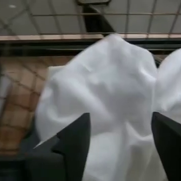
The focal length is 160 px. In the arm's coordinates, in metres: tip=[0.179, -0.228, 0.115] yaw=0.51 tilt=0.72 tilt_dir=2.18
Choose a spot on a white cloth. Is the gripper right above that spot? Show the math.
White cloth: pixel (130, 95)
Going straight down, the gripper lands at: (123, 127)
Error right in the image: about 0.007 m
Error up in the image: about 0.026 m
Image right, in the arm's axes = (cos(yaw), sin(yaw)) = (cos(0.51), sin(0.51)) = (0.873, 0.488)
Image up, in the arm's axes = (-sin(yaw), cos(yaw)) = (-0.488, 0.873)
Move = error right * image right + error up * image up = 0.007 * (0.873, 0.488) + 0.026 * (-0.488, 0.873) = (-0.007, 0.026) m
New position = tip + move = (0.179, -0.228) + (-0.007, 0.026) = (0.172, -0.202) m
Distance to move = sqrt((-0.007)^2 + 0.026^2) = 0.027 m
Lined up (within 0.02 m)? 0.027 >= 0.02, so no
